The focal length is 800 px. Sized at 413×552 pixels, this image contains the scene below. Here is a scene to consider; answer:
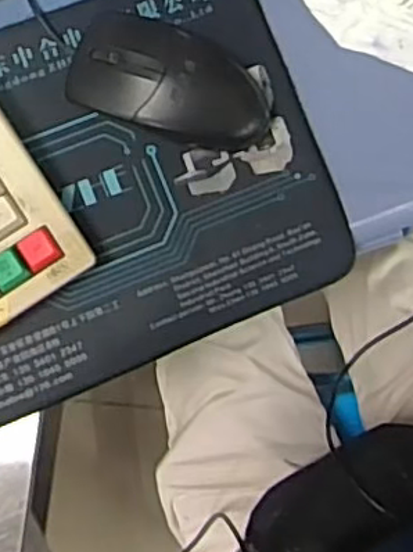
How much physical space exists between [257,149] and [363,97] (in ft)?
0.233

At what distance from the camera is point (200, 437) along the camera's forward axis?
2.124 ft

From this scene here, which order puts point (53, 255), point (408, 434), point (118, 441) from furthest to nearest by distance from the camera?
point (118, 441)
point (408, 434)
point (53, 255)

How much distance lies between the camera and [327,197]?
1.480 feet

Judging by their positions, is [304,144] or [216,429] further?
[216,429]

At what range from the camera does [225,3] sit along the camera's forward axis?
1.468 ft

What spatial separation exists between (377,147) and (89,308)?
0.190 m

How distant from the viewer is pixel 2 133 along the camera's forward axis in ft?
1.347

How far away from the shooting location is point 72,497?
3.814ft

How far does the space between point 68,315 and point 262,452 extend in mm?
276

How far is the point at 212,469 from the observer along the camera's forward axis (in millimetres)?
649

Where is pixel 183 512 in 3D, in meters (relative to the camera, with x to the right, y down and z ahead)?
(-0.018, 0.187, 0.662)

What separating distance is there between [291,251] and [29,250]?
0.144 metres

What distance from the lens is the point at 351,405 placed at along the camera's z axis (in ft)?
2.478

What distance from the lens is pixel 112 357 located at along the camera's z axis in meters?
0.449

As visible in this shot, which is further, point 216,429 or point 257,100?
point 216,429

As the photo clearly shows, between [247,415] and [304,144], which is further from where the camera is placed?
[247,415]

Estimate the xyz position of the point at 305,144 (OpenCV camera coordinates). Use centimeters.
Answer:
(5.6, -7.4, 45.0)

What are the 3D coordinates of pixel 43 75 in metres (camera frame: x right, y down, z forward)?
(-0.091, -0.112, 0.440)

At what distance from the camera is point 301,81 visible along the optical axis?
456 millimetres

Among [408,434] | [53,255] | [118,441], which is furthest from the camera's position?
[118,441]

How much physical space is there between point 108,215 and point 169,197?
0.035 m

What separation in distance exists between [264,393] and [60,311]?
0.276 meters
